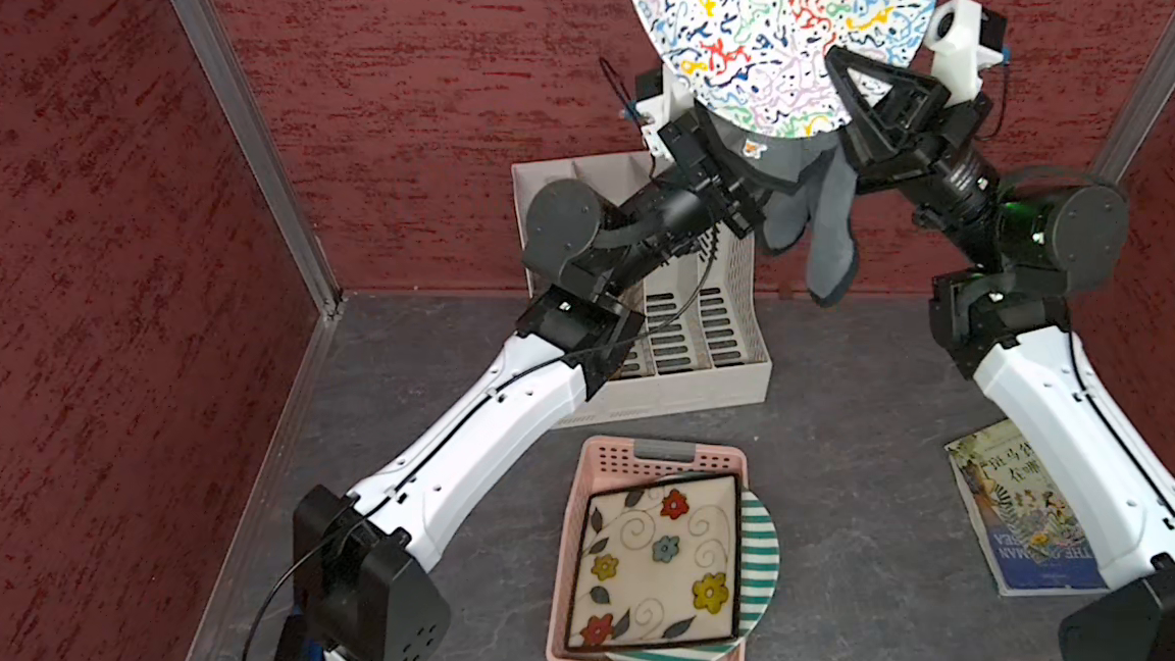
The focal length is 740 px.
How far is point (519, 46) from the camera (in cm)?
93.4
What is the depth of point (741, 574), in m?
0.824
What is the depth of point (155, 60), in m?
0.830
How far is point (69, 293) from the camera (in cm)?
71.3
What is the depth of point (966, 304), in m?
0.552
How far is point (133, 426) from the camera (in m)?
0.805
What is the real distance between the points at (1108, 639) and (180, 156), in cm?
103.6
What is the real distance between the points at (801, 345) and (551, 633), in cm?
60.6
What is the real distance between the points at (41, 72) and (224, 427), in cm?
46.5
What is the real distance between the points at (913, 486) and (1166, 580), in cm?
58.0
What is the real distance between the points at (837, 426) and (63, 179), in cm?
95.0
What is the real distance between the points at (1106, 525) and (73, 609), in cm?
90.5
